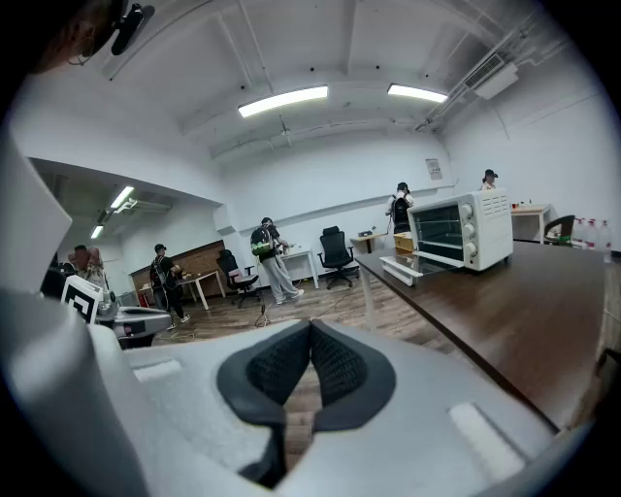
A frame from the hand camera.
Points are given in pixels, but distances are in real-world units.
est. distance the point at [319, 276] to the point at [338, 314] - 1.49 m
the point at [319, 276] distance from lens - 3.15 m
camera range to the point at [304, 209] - 2.98 m
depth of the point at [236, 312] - 2.35 m
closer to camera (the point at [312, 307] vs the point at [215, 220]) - The point at [312, 307]
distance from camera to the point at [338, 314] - 1.68 m
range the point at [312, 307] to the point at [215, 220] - 2.67 m
